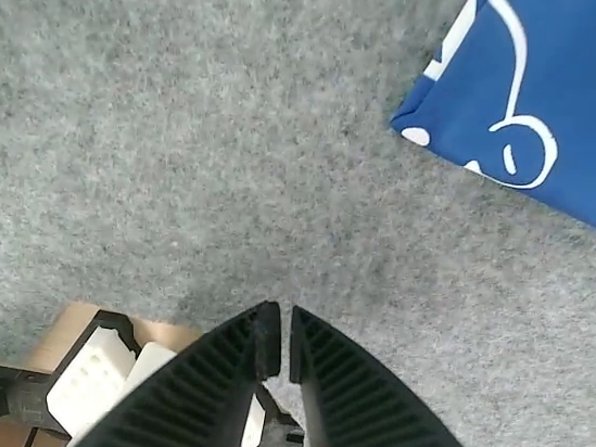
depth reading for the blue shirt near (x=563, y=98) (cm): 15.8
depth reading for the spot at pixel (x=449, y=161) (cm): 17.3
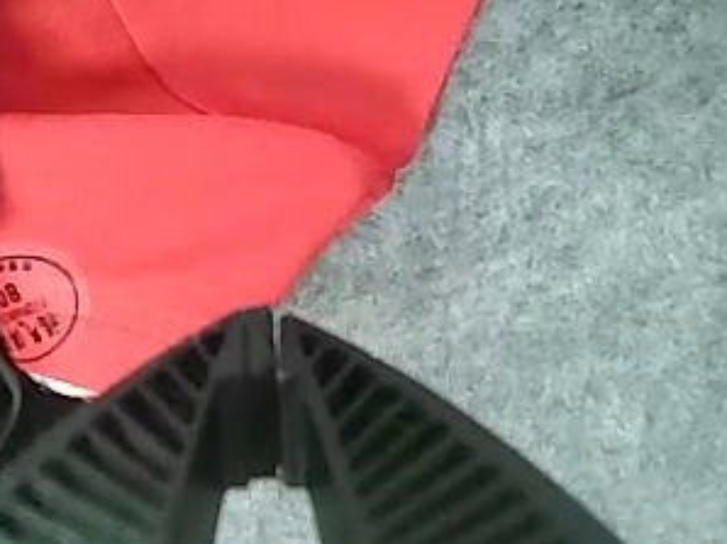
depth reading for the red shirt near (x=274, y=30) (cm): 23.3
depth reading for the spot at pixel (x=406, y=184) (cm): 25.2
